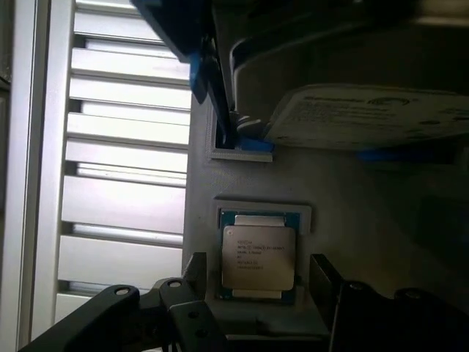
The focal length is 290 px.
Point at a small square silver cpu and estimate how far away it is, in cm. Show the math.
Pixel: (258, 253)
Opposite edges: (222, 258), (294, 258)
Size in pixels = 294 - 222 = 72 px
Real size: about 4.2 cm
Distance from the camera = focal length * real size / size in pixels = 290 * 4.2 / 72 = 16.9 cm
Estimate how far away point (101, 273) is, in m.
0.189
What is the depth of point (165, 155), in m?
0.183
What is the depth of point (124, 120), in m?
0.183
